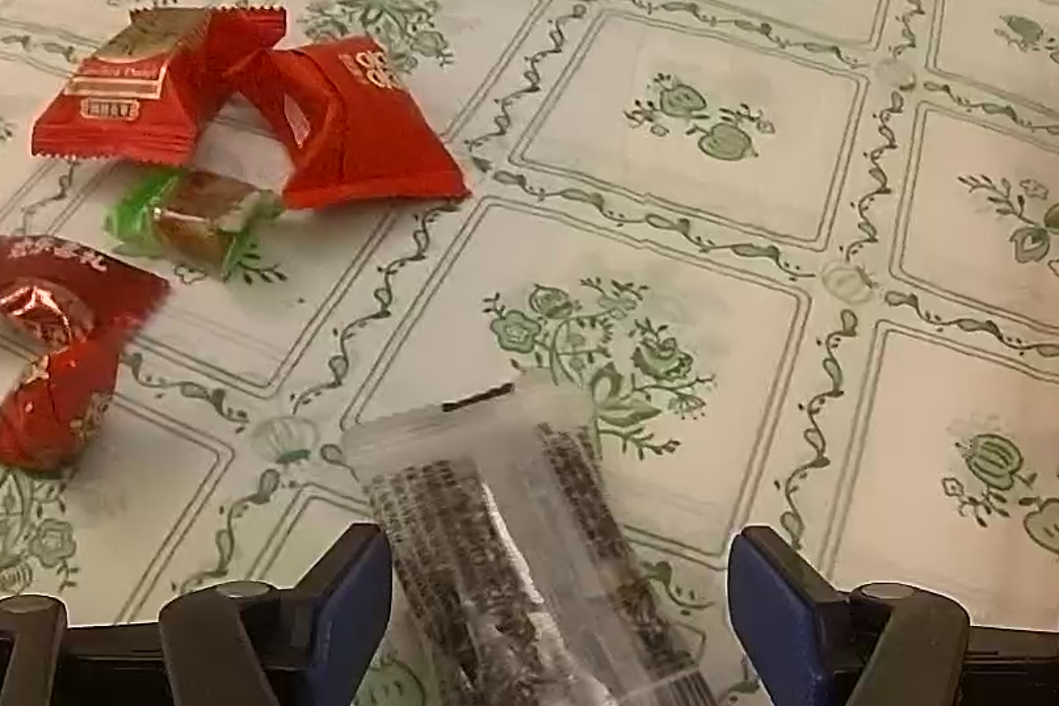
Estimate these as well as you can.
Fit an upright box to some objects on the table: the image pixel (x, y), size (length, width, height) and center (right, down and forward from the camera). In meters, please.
- red candy wrapper: [352, 131], [0.047, 0.042, 0.024], [-0.045, -0.057, 0.235] m

